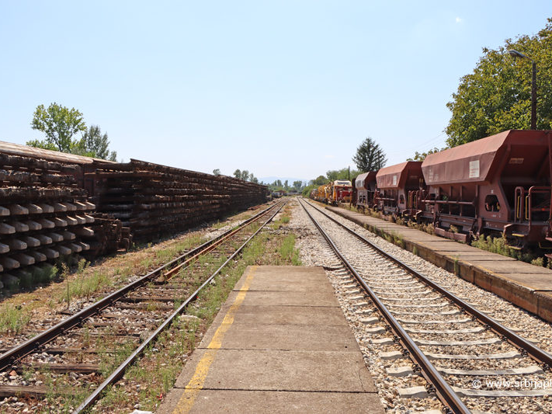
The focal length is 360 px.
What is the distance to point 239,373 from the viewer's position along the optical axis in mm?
3645

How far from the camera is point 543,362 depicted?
3884mm

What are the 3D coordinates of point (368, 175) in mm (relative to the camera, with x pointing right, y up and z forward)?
(7004, 2348, 27248)

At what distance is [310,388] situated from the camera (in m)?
3.35

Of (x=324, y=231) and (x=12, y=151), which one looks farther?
(x=324, y=231)

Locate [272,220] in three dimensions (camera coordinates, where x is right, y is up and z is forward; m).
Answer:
(-0.25, -0.87, 23.77)

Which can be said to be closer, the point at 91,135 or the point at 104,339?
the point at 104,339

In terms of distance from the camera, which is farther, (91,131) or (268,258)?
(91,131)

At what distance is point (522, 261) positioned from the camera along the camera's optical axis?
8.57 m

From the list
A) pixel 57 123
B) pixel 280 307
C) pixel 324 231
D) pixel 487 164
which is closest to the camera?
pixel 280 307

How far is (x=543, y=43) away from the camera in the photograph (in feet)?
84.4

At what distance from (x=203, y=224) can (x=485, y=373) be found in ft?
59.1

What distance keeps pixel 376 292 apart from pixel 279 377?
146 inches

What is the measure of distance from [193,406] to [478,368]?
2.99 meters

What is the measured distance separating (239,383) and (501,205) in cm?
896

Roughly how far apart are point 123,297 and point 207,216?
1573 centimetres

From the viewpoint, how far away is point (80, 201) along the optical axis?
10.2 meters

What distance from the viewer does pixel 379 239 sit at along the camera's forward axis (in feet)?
47.1

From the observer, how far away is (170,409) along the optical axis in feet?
10.0

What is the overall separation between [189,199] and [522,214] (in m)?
14.1

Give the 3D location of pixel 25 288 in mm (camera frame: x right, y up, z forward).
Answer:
(-4851, -1579, 7077)

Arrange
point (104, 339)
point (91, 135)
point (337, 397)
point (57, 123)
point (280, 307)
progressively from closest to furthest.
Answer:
point (337, 397), point (104, 339), point (280, 307), point (57, 123), point (91, 135)

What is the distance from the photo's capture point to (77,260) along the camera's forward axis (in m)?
9.08
